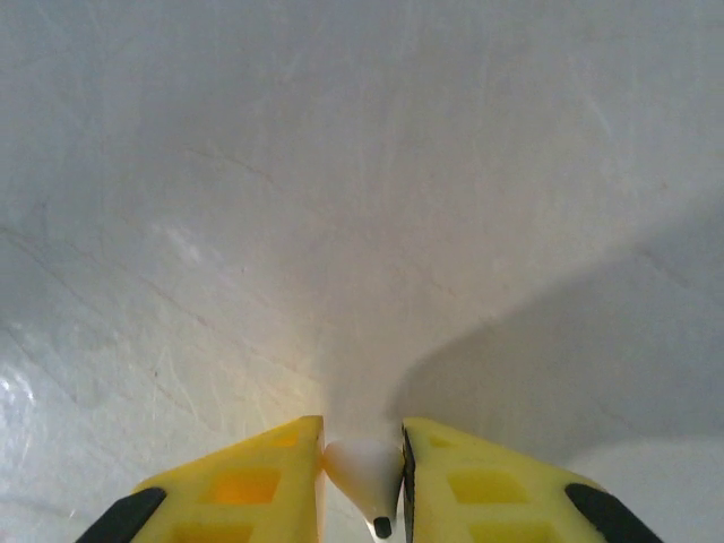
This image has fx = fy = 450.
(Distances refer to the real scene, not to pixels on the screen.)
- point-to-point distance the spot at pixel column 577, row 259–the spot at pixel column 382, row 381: 4.4 centimetres
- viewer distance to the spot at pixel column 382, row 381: 9.2 centimetres
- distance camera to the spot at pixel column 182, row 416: 10.5 centimetres
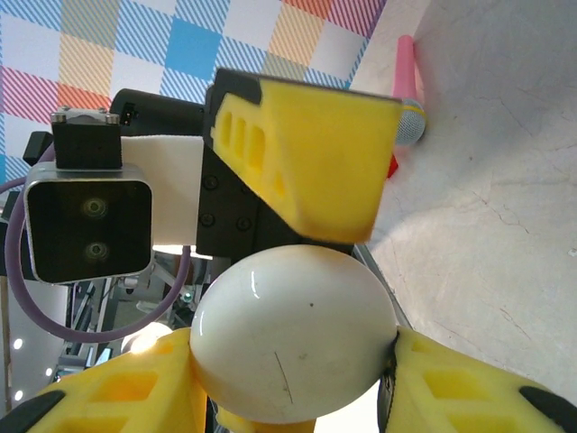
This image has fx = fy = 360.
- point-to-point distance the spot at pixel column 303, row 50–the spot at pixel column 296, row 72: 4.3 centimetres
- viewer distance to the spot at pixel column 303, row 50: 68.1 centimetres
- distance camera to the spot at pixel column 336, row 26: 66.8 centimetres
